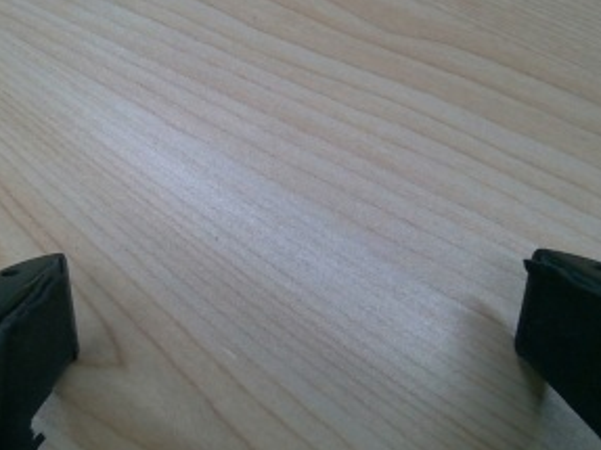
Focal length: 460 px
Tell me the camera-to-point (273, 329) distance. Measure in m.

0.099 m

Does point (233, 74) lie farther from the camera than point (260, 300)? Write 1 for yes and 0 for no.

1

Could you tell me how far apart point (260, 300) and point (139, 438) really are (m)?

0.037 m

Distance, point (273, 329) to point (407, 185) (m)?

0.051 m

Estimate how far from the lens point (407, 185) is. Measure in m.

0.119 m

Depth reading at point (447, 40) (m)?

0.144 m

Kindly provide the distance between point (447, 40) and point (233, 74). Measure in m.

0.066 m

